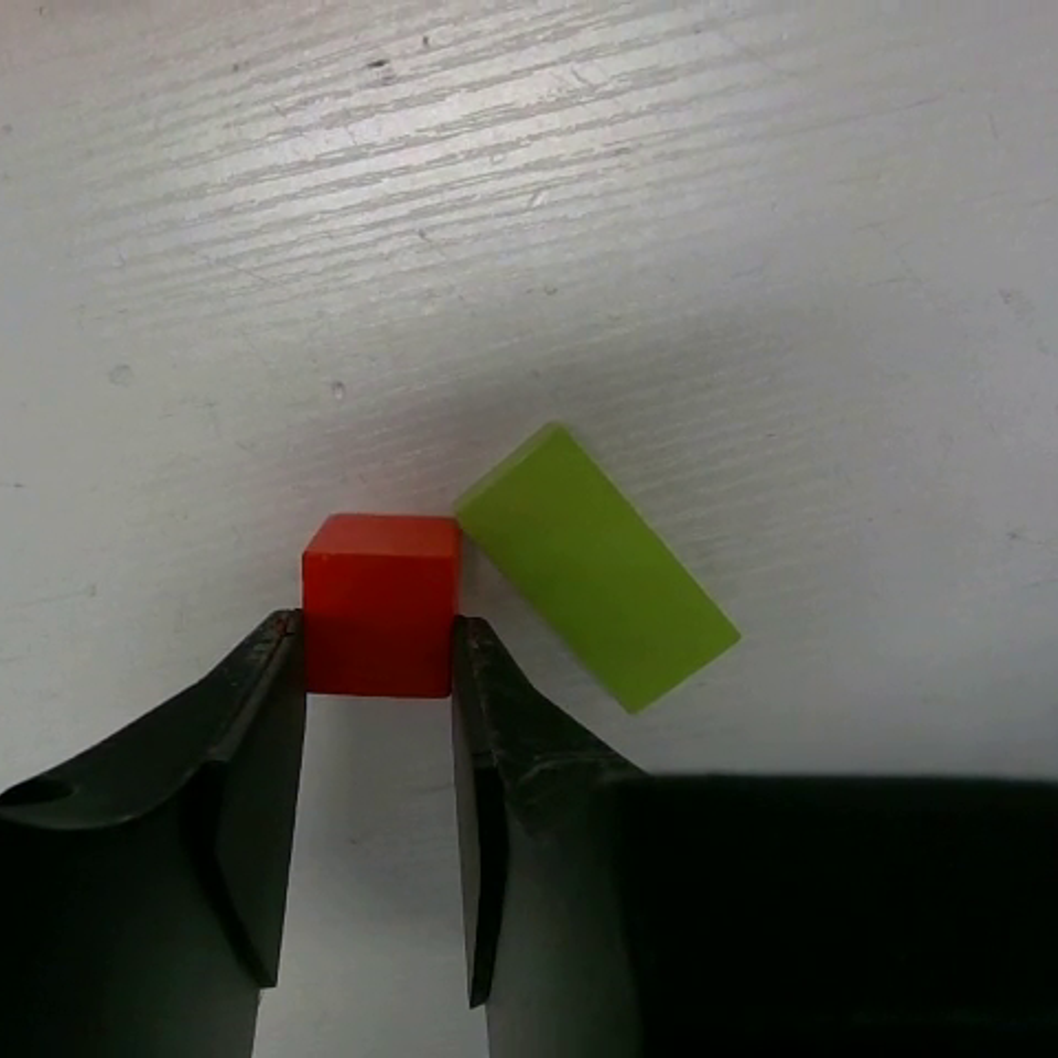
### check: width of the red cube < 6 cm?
Yep.

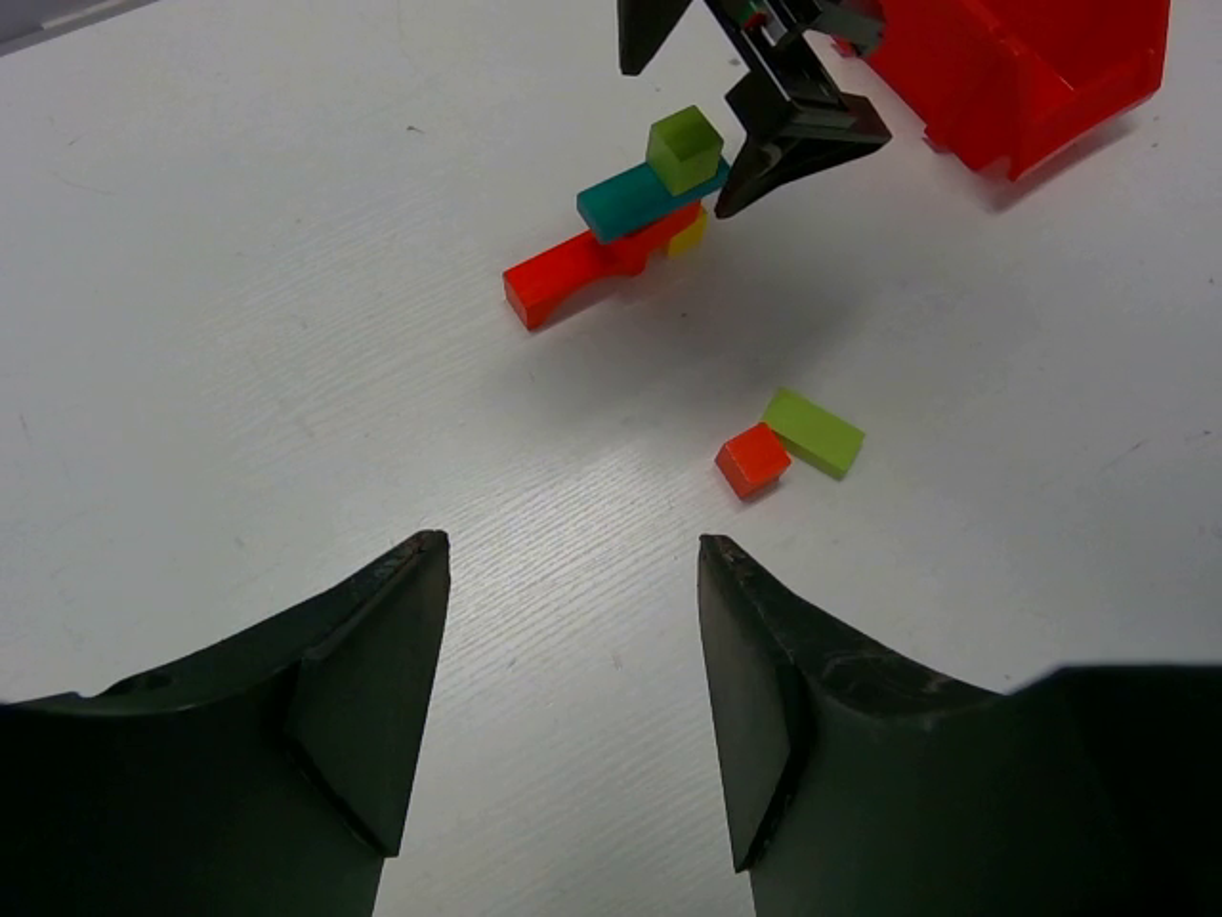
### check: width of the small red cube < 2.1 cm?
Nope.

